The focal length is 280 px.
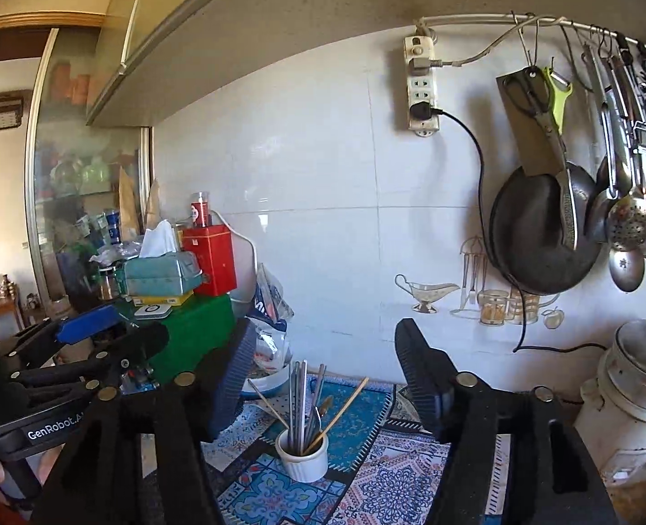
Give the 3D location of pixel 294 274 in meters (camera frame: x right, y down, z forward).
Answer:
(-0.069, 0.030, 0.690)

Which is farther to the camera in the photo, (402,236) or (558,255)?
(402,236)

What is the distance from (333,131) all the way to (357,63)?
0.166 meters

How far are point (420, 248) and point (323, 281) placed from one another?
0.790 ft

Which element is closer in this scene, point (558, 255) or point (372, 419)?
point (558, 255)

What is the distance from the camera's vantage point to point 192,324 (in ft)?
2.110

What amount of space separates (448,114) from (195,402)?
505mm

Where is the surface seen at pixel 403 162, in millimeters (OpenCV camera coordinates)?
(155, -192, 499)

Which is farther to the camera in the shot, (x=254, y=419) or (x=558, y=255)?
(x=254, y=419)

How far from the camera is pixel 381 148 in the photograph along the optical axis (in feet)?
1.679

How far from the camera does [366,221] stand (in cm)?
56.8

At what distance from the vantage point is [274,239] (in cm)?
69.6

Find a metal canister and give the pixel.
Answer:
(639, 381)

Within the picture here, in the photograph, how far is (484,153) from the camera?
417 mm

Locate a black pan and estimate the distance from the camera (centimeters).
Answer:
(540,235), 34.0 centimeters

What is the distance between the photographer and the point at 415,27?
1.294ft

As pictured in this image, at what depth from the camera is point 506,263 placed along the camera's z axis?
0.396m

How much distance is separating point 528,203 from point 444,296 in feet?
0.830

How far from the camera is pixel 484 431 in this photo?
0.055 metres
